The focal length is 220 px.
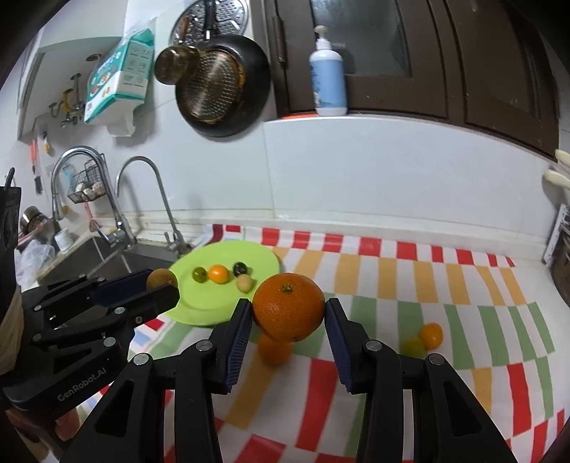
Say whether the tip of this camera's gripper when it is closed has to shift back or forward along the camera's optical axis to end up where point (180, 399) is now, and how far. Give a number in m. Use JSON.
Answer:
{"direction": "back", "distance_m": 0.081}

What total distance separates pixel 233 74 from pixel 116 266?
1.904 feet

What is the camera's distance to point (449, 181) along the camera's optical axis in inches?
12.36

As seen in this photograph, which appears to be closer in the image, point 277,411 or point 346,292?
point 277,411

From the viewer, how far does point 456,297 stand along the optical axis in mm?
269

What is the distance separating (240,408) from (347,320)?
0.182 metres

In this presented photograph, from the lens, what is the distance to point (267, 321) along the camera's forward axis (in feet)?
0.353

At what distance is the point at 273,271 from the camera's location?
35.5 cm

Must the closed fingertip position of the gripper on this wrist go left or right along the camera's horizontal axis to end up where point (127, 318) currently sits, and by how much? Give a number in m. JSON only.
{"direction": "left", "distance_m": 0.092}

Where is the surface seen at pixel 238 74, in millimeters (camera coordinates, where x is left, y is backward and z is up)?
(86, -285, 293)

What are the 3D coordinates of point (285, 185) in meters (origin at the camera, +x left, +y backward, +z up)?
(0.006, -0.429, 0.120)

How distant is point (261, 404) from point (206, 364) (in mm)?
170

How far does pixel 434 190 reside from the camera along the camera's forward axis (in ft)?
1.096

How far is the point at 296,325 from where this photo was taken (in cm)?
10.6

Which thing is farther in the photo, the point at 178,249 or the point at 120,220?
the point at 120,220

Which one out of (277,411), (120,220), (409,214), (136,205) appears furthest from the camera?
(136,205)

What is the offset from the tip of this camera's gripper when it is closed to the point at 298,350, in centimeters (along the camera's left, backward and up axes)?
(-1.1, -11.6, -9.1)

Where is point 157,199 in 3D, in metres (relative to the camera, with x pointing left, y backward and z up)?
(0.393, -0.569, 0.138)

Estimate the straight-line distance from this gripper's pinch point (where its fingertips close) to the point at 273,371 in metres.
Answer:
0.144

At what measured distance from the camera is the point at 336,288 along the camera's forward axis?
331mm

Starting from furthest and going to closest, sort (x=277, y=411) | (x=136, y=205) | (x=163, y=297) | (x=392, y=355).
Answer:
(x=136, y=205) > (x=277, y=411) > (x=163, y=297) > (x=392, y=355)

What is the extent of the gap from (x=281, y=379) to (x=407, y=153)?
15.49 inches

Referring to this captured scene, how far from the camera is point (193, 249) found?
48.7 cm

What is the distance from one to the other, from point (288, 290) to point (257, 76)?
1.209 ft

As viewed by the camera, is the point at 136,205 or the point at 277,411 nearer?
the point at 277,411

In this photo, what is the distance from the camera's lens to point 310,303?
110mm

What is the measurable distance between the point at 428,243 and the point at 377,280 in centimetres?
15.1
